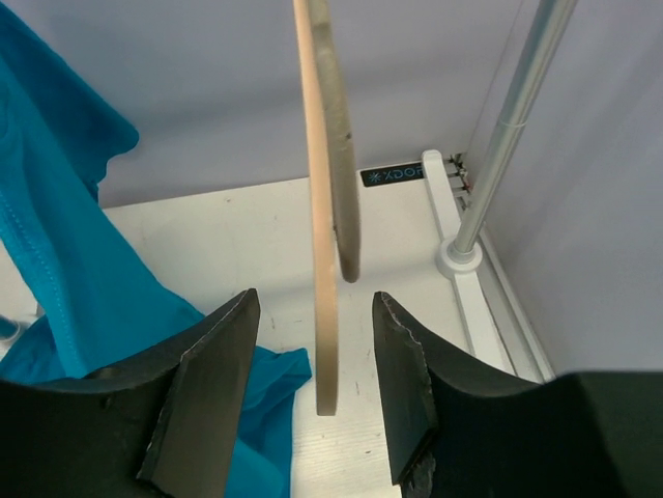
- Find the distance between the point at (484, 325) and the camera. Measure in cm. Tell me briefly.
- Roughly 49.4 centimeters.
- Find out if the point at (322, 279) is farther than 5 centimeters from the camera
- yep
- What's the camera's distance to the point at (439, 228) in cm? Tell me briefly.
- About 57.3 centimeters from the camera.
- Which one is more in the foreground, the point at (155, 195) or the point at (633, 153)? Tell me briefly.
- That would be the point at (633, 153).
- Has the point at (380, 137) got more than 30 centimeters of space between it and the camera?
- yep
- What's the z-distance of the point at (437, 147) from the camera in cm? Tell me briefly.
- It's about 64.6 centimeters away.
